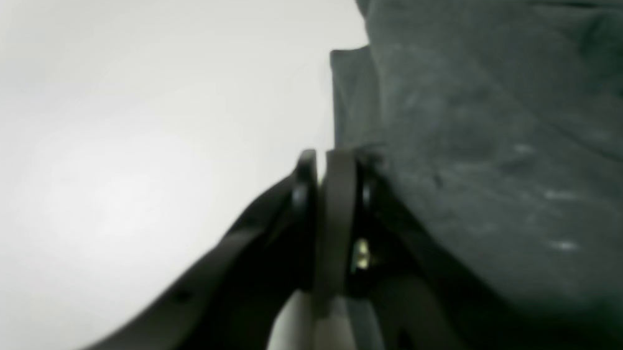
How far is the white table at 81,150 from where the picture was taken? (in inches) approximately 6.4 inches
